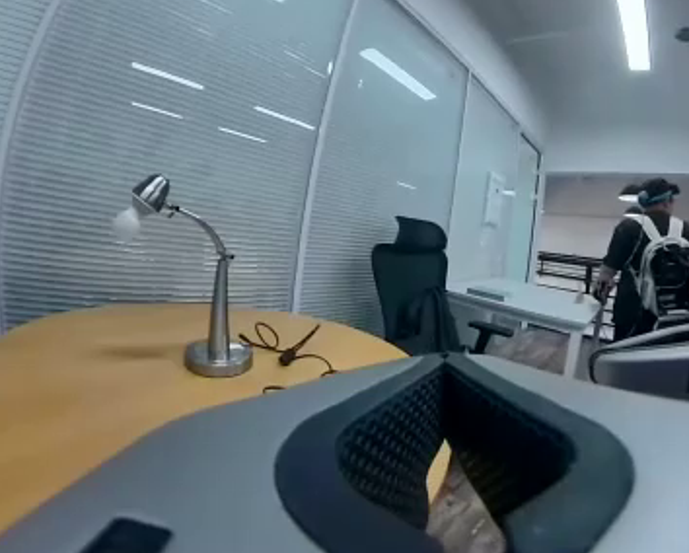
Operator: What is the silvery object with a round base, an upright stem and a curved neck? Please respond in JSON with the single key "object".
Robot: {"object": "desk lamp"}
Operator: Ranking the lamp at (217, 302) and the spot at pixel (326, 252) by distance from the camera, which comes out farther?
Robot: the spot at pixel (326, 252)
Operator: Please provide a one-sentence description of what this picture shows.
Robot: The picture shows an office with glass partitions, in which a metal desk lamp stands on a wooden table, a dark office chair is placed near a white desk, and a person wearing a backpack stands on the right, with part of a grey and black device in the foreground.
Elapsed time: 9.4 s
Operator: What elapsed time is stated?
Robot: 9.4 seconds
